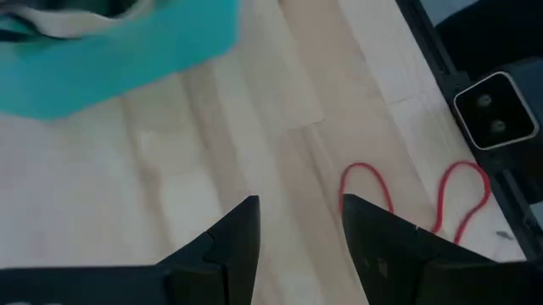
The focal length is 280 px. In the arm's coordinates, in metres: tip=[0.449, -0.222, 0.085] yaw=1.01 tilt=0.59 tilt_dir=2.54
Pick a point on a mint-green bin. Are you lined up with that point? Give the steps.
Mint-green bin: pixel (61, 75)
Going straight down, the gripper lands at: (285, 212)
Gap right in the image: about -0.134 m
Gap up in the image: about 0.076 m
Image right, in the arm's axes = (cos(yaw), sin(yaw)) = (cos(1.01), sin(1.01)) = (0.532, 0.847)
Image up, in the arm's axes = (-sin(yaw), cos(yaw)) = (-0.847, 0.532)
Move = gap right * image right + gap up * image up = -0.134 * (0.532, 0.847) + 0.076 * (-0.847, 0.532) = (-0.136, -0.073) m
Goal = tip + move = (0.449, -0.222) + (-0.136, -0.073) = (0.313, -0.295) m
Length of the move = sqrt((-0.136)^2 + (-0.073)^2) = 0.154 m
Lined up (within 0.02 m)? 0.154 >= 0.02, so no
